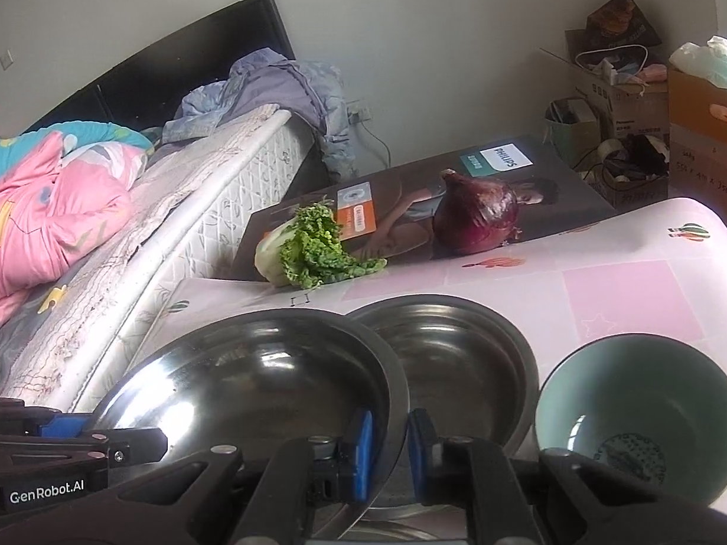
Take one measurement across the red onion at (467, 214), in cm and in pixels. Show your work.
Physical span: about 8.8 cm
Opposite edges: (437, 208), (514, 224)
Span in the image = sqrt((514 - 437)^2 + (224 - 208)^2) = 79 px
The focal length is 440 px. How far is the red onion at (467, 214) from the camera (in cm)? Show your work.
Depth = focal length * physical span / span in the image = 440 * 8.8 / 79 = 49.0 cm
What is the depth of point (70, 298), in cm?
54.0
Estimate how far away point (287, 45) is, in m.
1.420
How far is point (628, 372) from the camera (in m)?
0.225
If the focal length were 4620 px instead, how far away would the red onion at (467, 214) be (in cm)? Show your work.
Depth = focal length * physical span / span in the image = 4620 * 8.8 / 79 = 514.6 cm
